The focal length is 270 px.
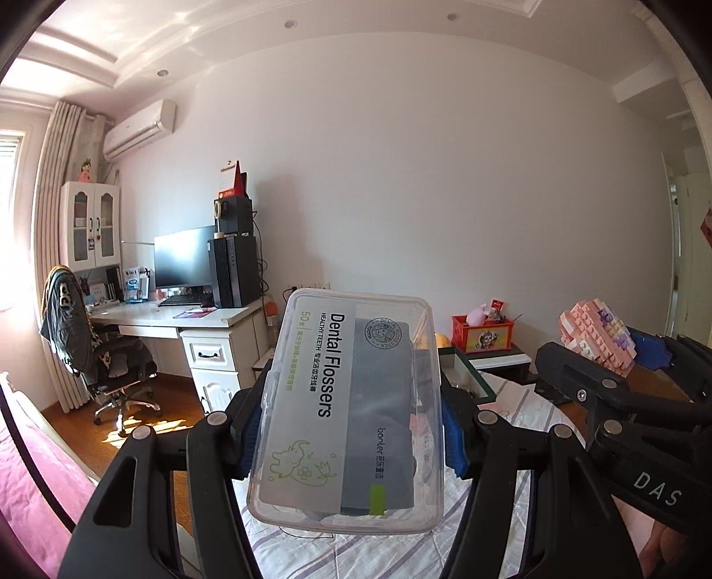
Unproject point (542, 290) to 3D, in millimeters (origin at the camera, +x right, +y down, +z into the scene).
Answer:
(1284, -20, 1500)

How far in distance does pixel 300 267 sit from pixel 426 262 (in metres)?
0.746

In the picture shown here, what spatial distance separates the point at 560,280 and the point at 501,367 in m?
0.860

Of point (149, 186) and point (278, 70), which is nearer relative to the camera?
point (278, 70)

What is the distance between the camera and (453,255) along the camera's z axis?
1.528 m

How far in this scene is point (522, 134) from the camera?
52.83 inches

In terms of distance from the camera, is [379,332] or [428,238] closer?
[379,332]

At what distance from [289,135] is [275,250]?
749 mm

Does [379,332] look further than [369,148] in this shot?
No

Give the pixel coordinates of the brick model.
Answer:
(596,338)

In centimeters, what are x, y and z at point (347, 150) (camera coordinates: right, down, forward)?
(-1.3, -85.2, 148.2)

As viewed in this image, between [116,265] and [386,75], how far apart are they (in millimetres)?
2560

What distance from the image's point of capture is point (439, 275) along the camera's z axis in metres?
1.554

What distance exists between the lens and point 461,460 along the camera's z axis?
6.2 cm

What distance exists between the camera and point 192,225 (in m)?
1.641

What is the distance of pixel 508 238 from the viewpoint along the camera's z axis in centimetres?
147.6

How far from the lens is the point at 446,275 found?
1.550m

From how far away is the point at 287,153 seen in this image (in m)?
1.512

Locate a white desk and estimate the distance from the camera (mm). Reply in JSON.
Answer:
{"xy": [186, 324], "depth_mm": 1151}
